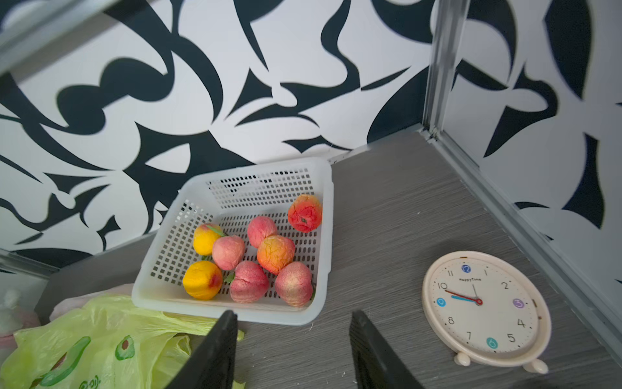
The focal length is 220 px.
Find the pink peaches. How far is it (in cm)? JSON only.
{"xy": [292, 283], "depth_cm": 33.1}
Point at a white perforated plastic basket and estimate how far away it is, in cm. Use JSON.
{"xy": [269, 316], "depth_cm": 27.5}
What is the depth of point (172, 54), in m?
0.356
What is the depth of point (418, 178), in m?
0.432
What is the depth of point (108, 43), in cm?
33.4
